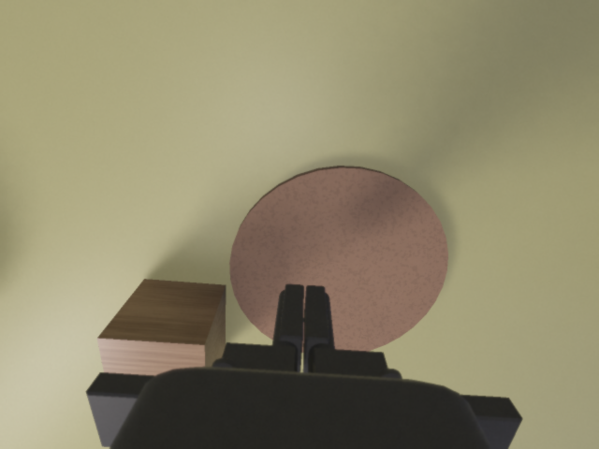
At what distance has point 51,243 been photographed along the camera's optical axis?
135 millimetres

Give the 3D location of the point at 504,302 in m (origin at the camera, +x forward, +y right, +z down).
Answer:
(0.151, 0.099, 0.038)

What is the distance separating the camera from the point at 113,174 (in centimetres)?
12.3

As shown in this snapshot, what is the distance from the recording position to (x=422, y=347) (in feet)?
0.53

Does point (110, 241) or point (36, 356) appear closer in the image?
point (110, 241)

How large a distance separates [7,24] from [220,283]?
0.389ft

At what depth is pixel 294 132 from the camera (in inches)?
4.64

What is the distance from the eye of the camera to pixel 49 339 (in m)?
0.16

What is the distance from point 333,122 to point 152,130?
0.07m

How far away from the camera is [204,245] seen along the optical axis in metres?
0.14

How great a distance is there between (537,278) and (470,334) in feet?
0.14

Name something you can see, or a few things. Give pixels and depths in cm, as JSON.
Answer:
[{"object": "cube", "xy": [166, 328], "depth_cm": 11.6}, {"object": "coaster", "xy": [343, 253], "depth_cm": 13.4}]

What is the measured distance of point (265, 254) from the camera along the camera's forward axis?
0.440ft

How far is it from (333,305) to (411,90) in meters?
0.10

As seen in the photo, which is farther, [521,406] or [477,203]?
[521,406]

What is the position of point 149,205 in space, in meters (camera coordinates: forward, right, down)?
(0.129, -0.062, -0.008)

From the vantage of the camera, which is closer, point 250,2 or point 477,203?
point 250,2

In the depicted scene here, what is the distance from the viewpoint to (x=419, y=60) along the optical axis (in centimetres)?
10.9
